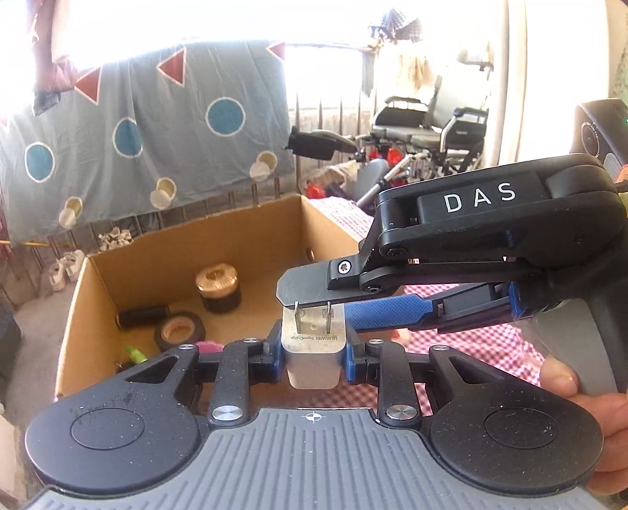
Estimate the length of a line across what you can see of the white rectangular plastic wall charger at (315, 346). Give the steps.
Real size ≈ 2.4 cm
Opposite edges: (282, 346), (345, 346)
Size in pixels = 345 - 282 = 63 px
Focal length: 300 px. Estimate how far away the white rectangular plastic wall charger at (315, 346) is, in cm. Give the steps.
Distance = focal length · real size / size in pixels = 300 · 2.4 / 63 = 11.4 cm
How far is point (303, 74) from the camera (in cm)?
138.1
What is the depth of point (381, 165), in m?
1.06
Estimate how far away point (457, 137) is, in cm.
105.6
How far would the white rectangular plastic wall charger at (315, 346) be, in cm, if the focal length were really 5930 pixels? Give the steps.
Distance = focal length · real size / size in pixels = 5930 · 2.4 / 63 = 225.9 cm
